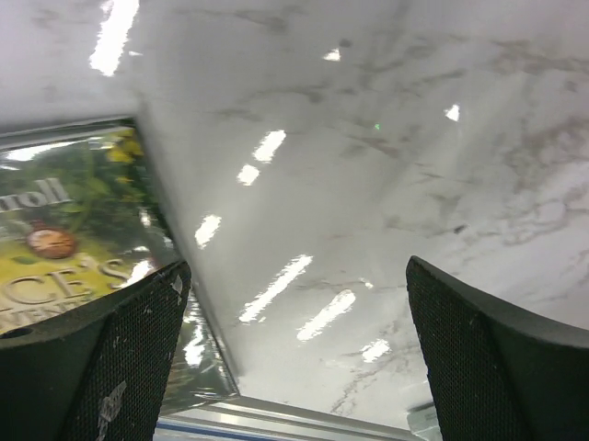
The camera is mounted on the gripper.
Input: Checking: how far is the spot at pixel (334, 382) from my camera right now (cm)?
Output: 29.5 centimetres
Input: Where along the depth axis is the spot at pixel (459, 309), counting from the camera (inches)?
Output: 3.9 inches
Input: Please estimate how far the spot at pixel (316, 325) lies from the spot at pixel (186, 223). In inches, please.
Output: 4.5 inches
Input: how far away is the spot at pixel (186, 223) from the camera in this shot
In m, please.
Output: 0.168 metres
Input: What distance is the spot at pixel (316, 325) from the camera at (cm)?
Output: 23.6 centimetres
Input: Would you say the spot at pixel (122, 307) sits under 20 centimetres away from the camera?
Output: yep
